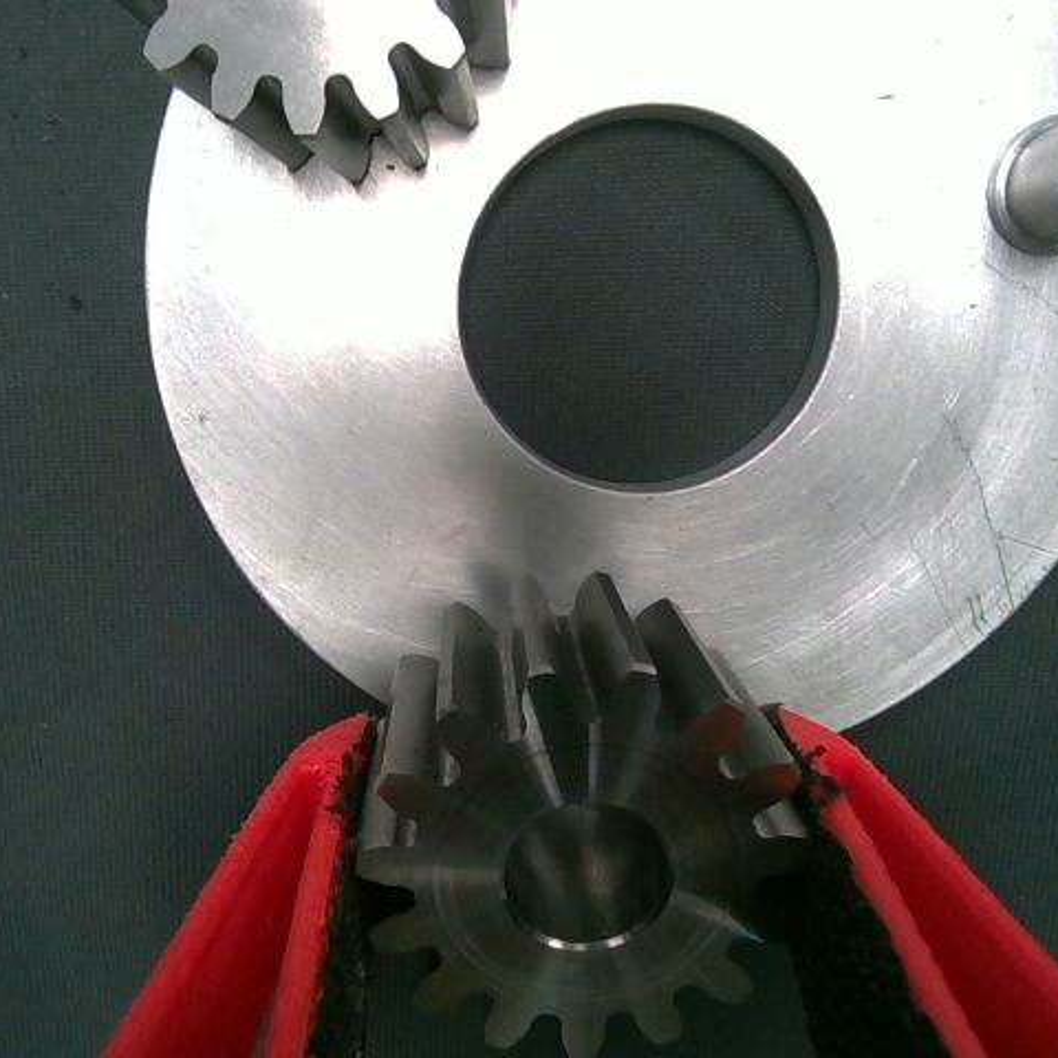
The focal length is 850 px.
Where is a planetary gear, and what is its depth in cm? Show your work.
Pixel: (585, 871)
Edges: (368, 780), (803, 853)
Size in the image = sqrt((803 - 368)^2 + (853 - 780)^2) = 441 px
Real size ≈ 4.0 cm
Depth = focal length * real size / size in the image = 850 * 4.0 / 441 = 7.7 cm
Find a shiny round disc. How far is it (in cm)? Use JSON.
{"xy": [333, 463], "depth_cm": 12.2}
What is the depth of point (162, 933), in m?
0.15
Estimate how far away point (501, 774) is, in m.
0.07
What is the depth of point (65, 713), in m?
0.14
